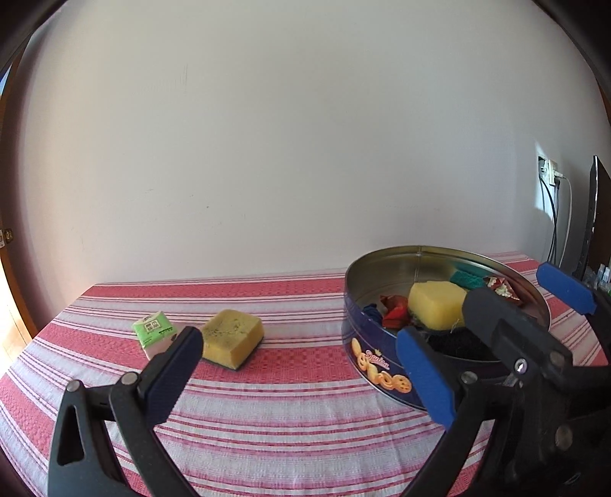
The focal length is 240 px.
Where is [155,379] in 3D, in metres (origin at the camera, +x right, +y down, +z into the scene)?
(-0.048, 0.039, 0.060)

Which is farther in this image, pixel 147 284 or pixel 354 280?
pixel 147 284

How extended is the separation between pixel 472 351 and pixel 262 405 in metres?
0.17

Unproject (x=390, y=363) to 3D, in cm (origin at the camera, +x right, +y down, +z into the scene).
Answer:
(6.5, 7.2, 14.8)

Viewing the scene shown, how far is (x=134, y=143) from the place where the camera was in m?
0.30

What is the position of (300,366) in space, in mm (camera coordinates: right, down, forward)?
(1, 93, 196)

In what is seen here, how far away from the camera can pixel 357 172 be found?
344mm

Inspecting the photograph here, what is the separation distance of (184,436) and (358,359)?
0.15 metres

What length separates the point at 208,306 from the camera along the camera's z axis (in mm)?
299

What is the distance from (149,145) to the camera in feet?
0.99

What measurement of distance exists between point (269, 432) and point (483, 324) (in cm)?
14.8

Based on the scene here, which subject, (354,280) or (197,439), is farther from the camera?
(354,280)

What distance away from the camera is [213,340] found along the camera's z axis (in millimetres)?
195

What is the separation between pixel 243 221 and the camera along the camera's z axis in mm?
365

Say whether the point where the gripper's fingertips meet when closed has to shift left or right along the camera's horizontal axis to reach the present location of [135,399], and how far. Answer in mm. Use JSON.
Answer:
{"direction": "left", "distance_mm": 51}

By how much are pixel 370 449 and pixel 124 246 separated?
48.6cm

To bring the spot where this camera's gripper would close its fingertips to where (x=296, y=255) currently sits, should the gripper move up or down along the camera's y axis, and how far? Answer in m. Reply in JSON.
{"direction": "up", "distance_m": 0.047}

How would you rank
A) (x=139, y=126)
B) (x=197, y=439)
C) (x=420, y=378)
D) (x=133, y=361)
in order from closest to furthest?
(x=420, y=378)
(x=197, y=439)
(x=133, y=361)
(x=139, y=126)

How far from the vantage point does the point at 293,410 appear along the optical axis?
0.15 metres

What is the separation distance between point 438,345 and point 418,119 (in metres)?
0.36

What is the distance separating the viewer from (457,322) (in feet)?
0.50

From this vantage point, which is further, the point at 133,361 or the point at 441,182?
the point at 441,182

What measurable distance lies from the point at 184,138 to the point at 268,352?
0.34 metres

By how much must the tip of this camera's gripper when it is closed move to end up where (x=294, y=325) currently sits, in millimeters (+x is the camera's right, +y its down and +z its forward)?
(-6, 35, 127)

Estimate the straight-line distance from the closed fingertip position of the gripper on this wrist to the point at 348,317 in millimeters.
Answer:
80

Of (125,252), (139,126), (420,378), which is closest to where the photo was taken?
(420,378)

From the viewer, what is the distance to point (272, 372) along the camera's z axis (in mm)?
192
